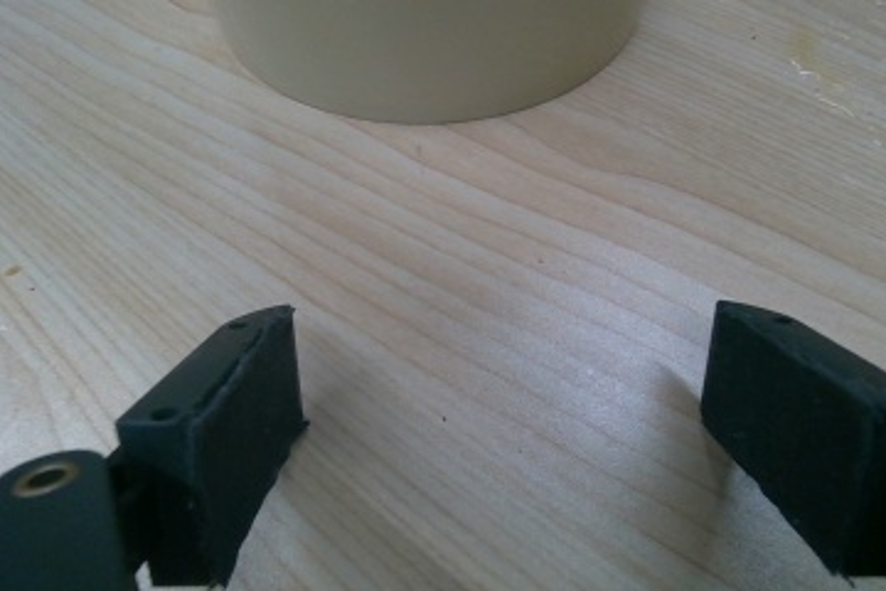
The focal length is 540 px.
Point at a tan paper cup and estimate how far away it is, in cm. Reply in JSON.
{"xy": [382, 60], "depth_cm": 12.3}
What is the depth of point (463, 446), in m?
0.098
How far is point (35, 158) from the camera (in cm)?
13.3
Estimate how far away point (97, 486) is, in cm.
5.1
